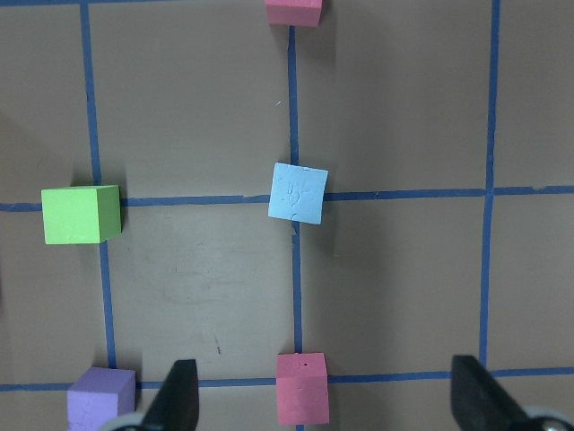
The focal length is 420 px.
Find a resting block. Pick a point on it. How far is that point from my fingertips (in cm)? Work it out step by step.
Where the fingertips would meet: pixel (321, 366), depth ≈ 16.0 cm
Resting block: pixel (81, 215), depth ≈ 45.6 cm
Ahead = object depth - fingertip depth = 45.6 - 16.0 = 29.6 cm
Right of the fingertips ≈ -24.1 cm
Down from the fingertips ≈ -6.0 cm
Total distance = √(ahead² + right² + down²) = √(29.6² + (-24.1)² + (-6.0)²) = 38.6 cm
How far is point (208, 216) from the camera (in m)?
0.518
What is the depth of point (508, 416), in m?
0.110
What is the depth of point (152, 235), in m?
0.520
